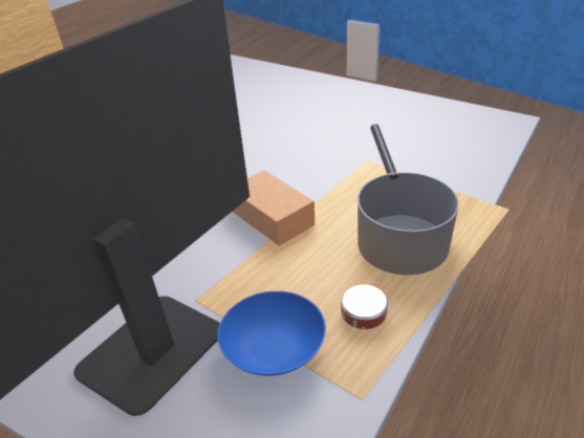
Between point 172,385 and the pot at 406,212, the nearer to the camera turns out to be point 172,385.
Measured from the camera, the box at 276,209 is 1140 millimetres away.
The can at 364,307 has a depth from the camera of 945 millimetres.
